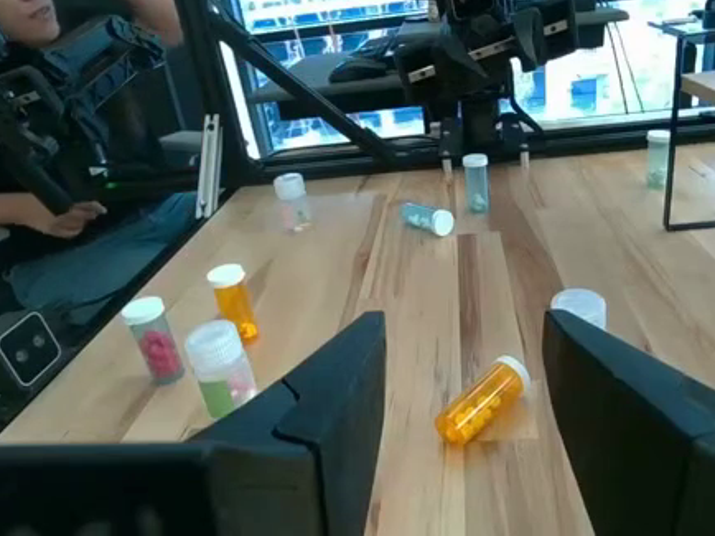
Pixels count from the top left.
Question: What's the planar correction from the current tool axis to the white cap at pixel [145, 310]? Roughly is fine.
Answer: In the gripper's own frame, pointing the fingers straight at the white cap at pixel [145, 310] calls for a shift of 20 centimeters left and 12 centimeters down.

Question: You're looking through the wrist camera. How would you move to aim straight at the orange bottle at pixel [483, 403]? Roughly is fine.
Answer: The lateral and vertical move bringing the gripper in line with the orange bottle at pixel [483, 403] is 3 centimeters right and 15 centimeters down.

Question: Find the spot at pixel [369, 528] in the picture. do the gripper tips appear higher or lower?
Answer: In the picture, the gripper tips appear higher than the spot at pixel [369, 528].

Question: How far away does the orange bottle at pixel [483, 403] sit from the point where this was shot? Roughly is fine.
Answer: Along the camera's viewing axis, the orange bottle at pixel [483, 403] is 32 centimeters out.

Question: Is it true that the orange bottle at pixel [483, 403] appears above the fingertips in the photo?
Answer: No.

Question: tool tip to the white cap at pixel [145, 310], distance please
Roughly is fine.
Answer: The gap from the gripper tips to the white cap at pixel [145, 310] is around 33 centimeters.

